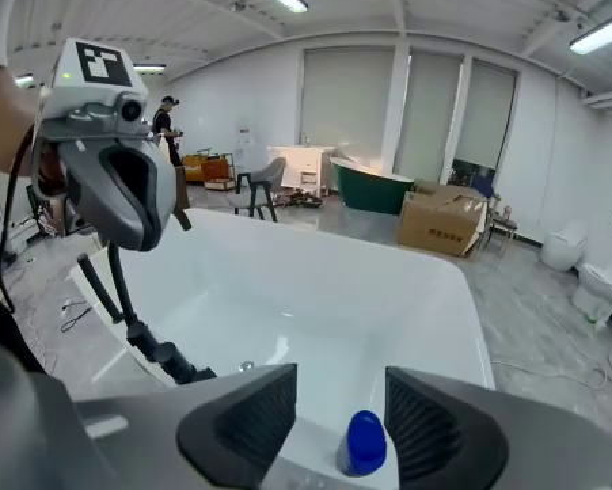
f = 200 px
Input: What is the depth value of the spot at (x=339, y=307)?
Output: 91.9 centimetres.
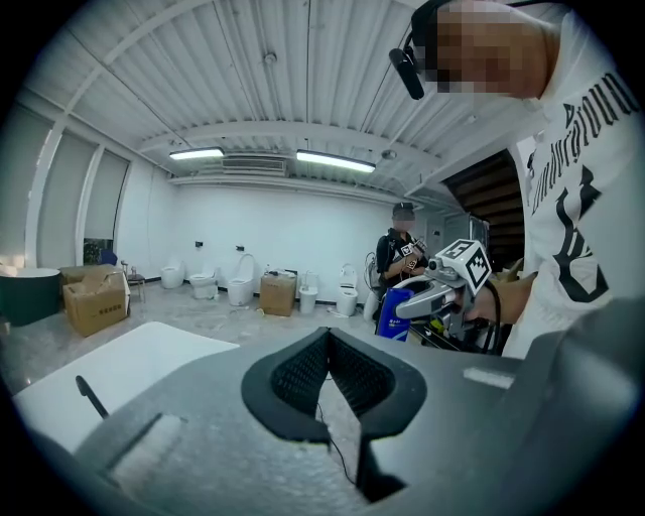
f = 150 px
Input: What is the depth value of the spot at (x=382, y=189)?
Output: 348.0 centimetres.
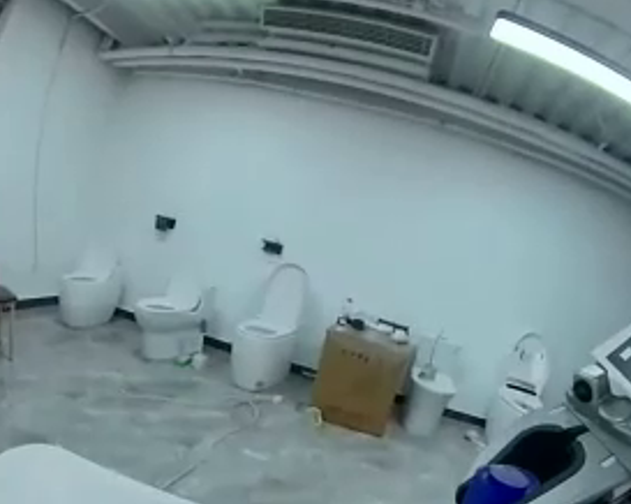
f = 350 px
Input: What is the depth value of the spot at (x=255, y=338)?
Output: 255.0 centimetres.
